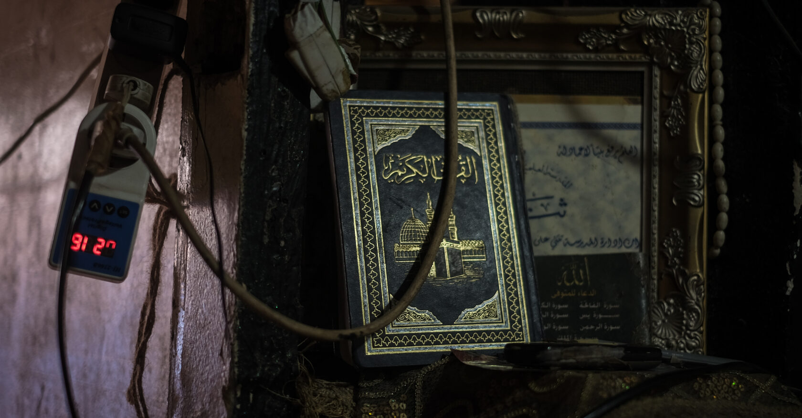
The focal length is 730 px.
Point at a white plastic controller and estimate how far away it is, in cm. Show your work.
Position in the image: (104, 203)
Edge pixels: (88, 275), (127, 105)
Size in the image = sqrt((127 - 88)^2 + (275 - 105)^2) = 174 px
Physical size: about 12.3 cm
Distance from the camera = focal length * physical size / size in the image = 730 * 12.3 / 174 = 51.6 cm
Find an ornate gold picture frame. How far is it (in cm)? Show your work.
Position in the image: (589, 70)
Edge pixels: (365, 6), (705, 225)
Size in the image = sqrt((705 - 365)^2 + (225 - 6)^2) = 404 px
Physical size: about 44.8 cm
Distance from the camera = focal length * physical size / size in the image = 730 * 44.8 / 404 = 81.0 cm
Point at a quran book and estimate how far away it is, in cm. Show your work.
Position in the image: (406, 213)
Edge pixels: (403, 93), (459, 348)
Size in the image = sqrt((459 - 403)^2 + (348 - 93)^2) = 261 px
Physical size: about 23.7 cm
Distance from the camera = focal length * physical size / size in the image = 730 * 23.7 / 261 = 66.3 cm
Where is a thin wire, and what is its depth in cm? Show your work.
Position in the image: (208, 162)
Edge pixels: (180, 56), (225, 314)
Size in the image = sqrt((225 - 180)^2 + (314 - 56)^2) = 262 px
Physical size: about 22.0 cm
Distance from the camera = focal length * physical size / size in the image = 730 * 22.0 / 262 = 61.3 cm
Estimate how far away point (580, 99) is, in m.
0.815
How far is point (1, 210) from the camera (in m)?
0.720
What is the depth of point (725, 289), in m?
0.800
